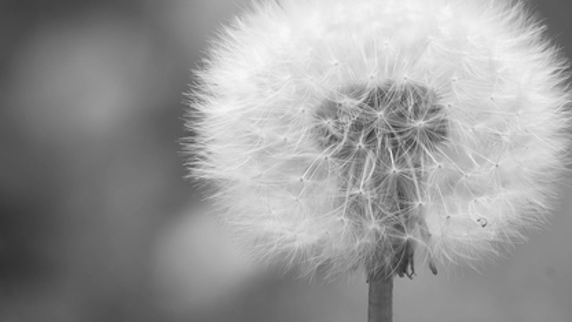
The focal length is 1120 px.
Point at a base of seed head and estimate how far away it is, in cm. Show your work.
Position in the image: (392, 158)
Edges: (373, 83), (396, 274)
Size in the image = sqrt((396 - 373)^2 + (274 - 83)^2) = 192 px
Real size ≈ 2.2 cm
Distance = focal length * real size / size in the image = 1120 * 2.2 / 192 = 12.8 cm
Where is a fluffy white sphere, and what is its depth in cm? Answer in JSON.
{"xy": [382, 119], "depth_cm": 12.6}
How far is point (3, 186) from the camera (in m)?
0.163
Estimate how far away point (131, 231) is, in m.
0.164
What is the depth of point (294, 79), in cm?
13.0
